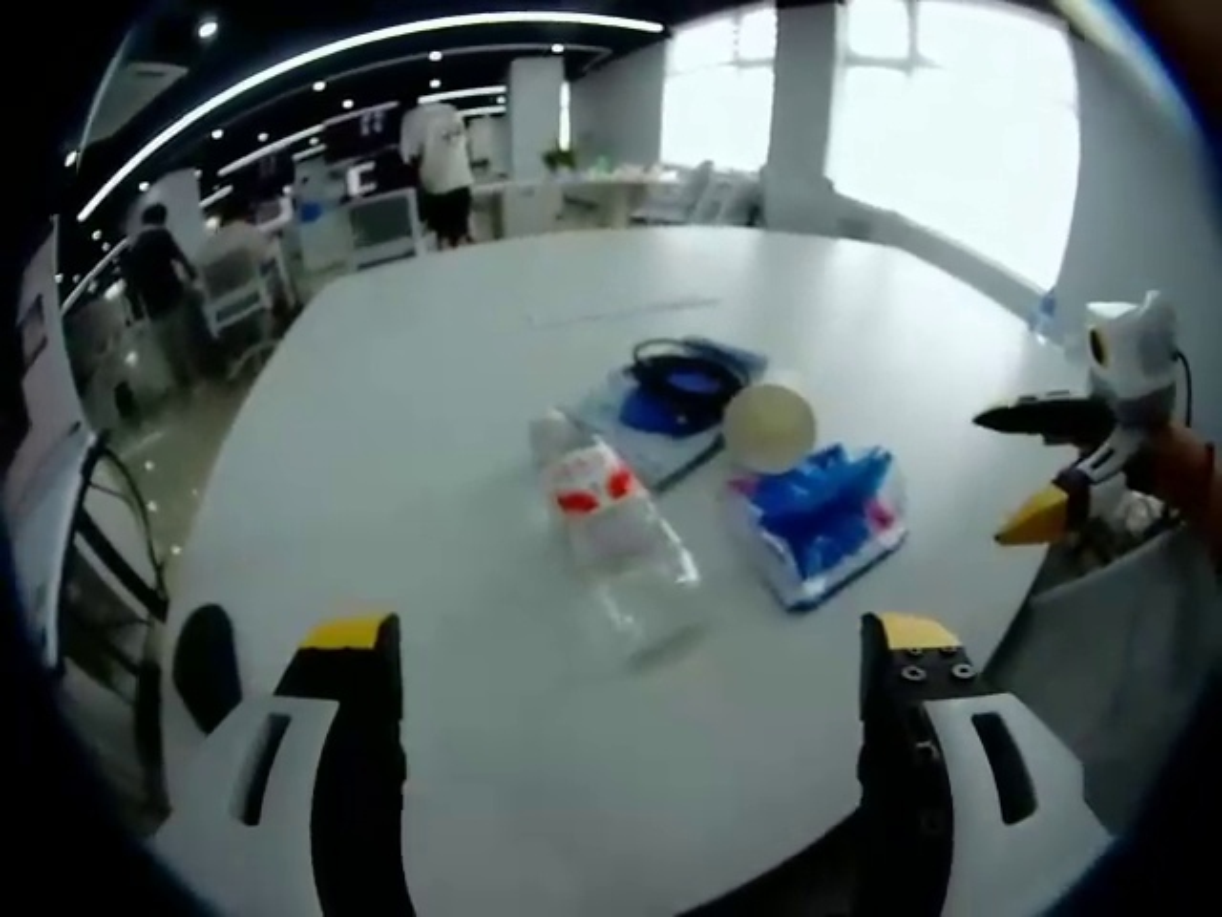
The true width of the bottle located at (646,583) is 5.5 cm.
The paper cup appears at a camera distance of 28.6 cm.
